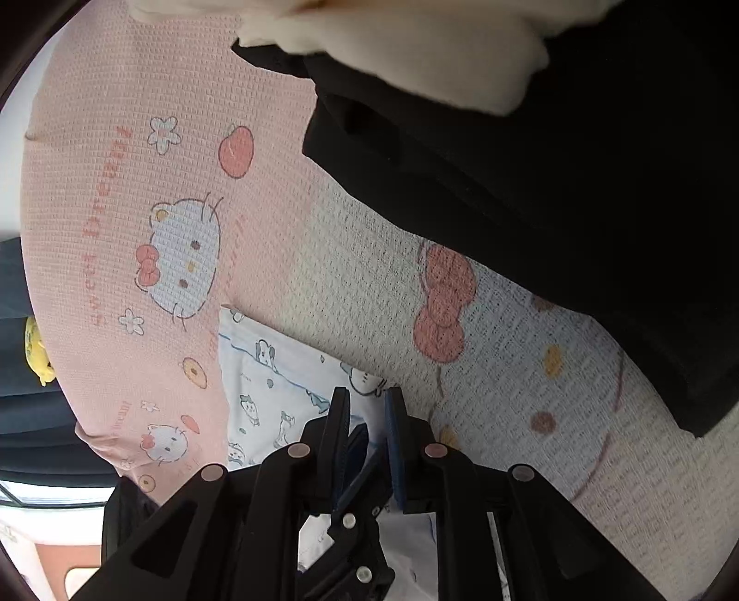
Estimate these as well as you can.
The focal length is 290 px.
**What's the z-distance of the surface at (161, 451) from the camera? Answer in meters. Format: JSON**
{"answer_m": 0.521}

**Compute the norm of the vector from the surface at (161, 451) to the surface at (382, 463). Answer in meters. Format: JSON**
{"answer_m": 0.724}

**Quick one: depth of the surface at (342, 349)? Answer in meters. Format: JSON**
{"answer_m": 0.164}

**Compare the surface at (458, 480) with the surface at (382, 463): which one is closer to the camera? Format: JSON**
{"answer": "surface at (458, 480)"}

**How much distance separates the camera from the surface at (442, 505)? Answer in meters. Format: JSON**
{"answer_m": 0.063}

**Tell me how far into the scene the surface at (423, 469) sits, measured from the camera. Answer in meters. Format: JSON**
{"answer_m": 0.077}

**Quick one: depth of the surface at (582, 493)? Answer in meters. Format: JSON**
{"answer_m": 0.074}

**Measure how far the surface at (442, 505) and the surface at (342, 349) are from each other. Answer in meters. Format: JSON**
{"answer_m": 0.111}

